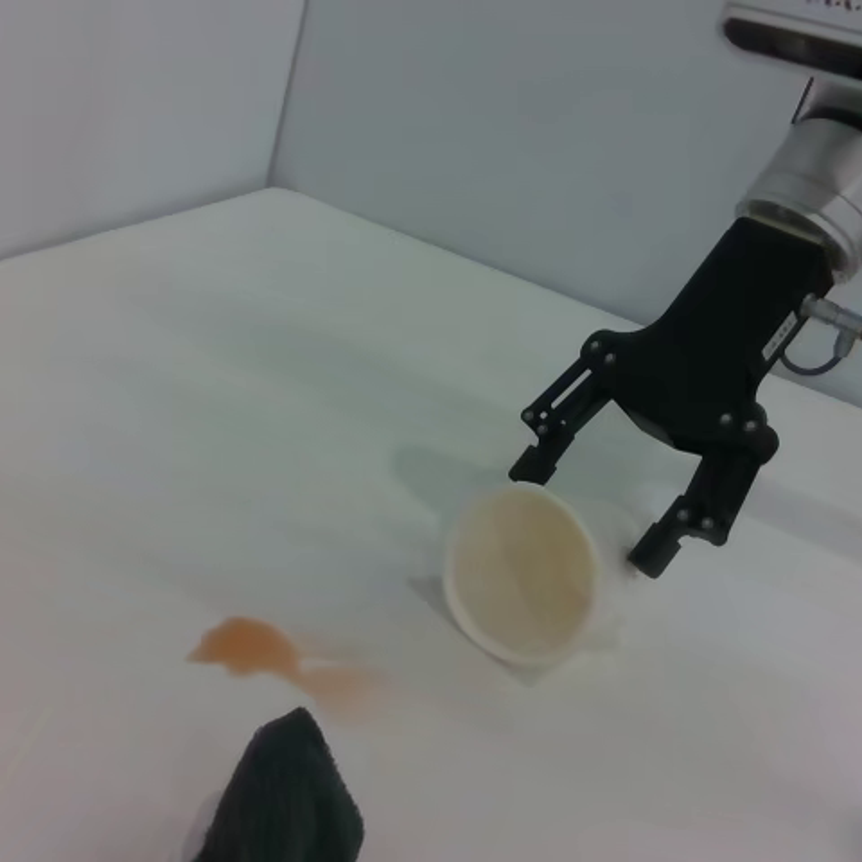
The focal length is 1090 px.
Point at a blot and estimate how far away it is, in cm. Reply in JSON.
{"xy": [248, 647], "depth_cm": 40.7}
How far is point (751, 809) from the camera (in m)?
0.408
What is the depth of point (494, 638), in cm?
45.2
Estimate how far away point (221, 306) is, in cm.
68.4
